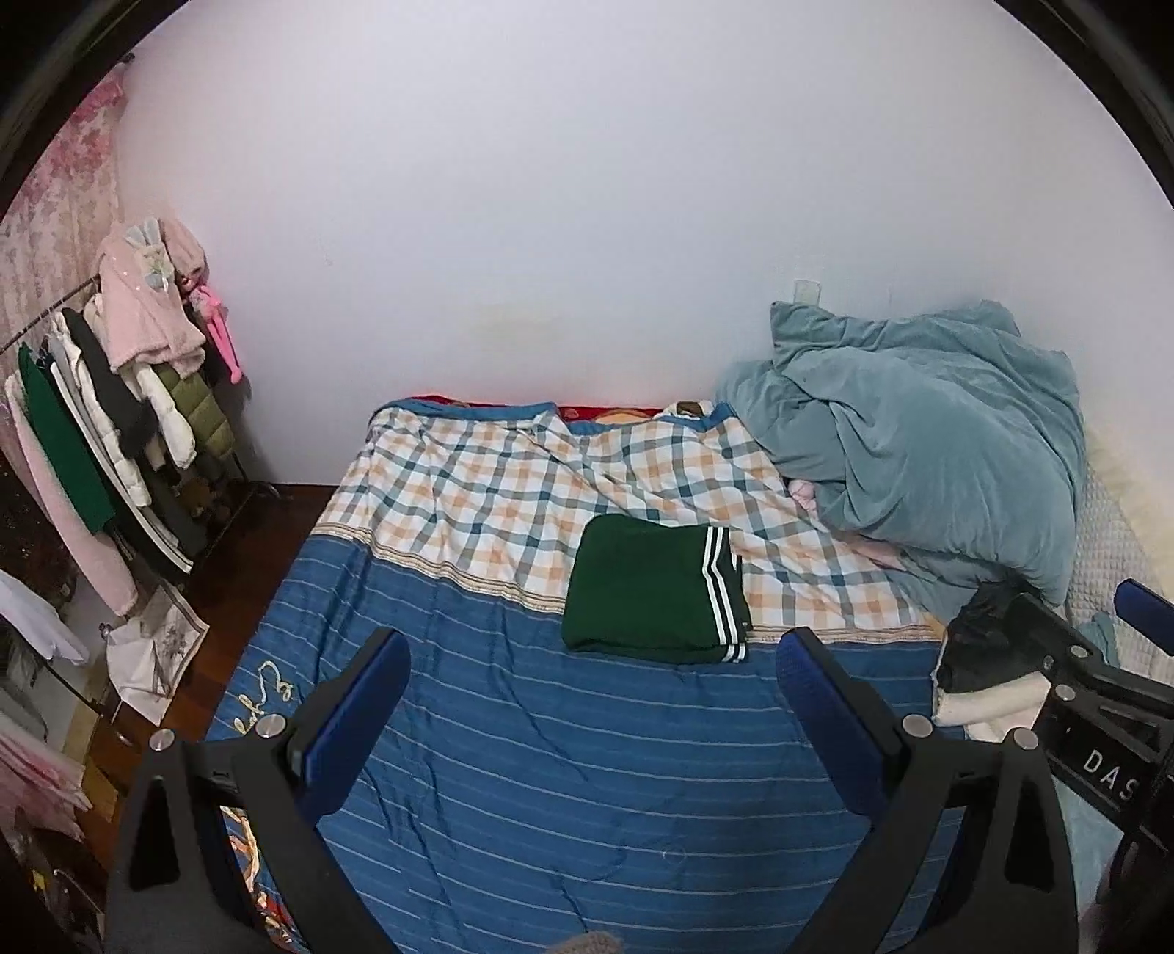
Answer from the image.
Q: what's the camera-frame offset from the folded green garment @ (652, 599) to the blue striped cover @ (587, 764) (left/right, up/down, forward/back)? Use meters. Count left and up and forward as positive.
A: +0.106, -0.219, -0.153
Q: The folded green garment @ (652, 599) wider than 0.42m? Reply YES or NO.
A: NO
